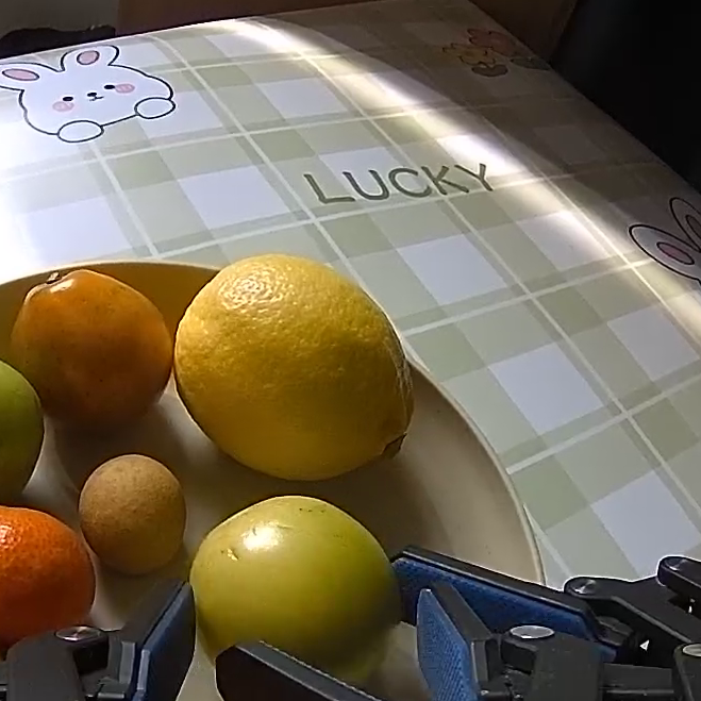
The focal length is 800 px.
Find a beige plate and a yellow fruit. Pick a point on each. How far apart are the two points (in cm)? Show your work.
Beige plate: at (445, 496), depth ≈ 21.6 cm
Yellow fruit: at (291, 366), depth ≈ 18.6 cm
Difference in the image plane ≈ 5.4 cm
Depth difference = 21.6 − 18.6 = 3.0 cm
Distance = √(difference in the image plane² + depth difference²) = √(5.4² + 3.0²) = 6.2 cm
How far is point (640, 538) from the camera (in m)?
0.241
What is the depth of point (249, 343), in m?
0.188
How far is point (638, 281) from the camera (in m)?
0.321
